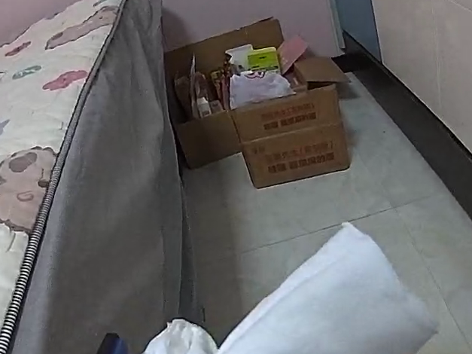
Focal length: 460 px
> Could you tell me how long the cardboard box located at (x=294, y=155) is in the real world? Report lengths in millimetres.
281 millimetres
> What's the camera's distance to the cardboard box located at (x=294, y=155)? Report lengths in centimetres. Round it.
124 centimetres
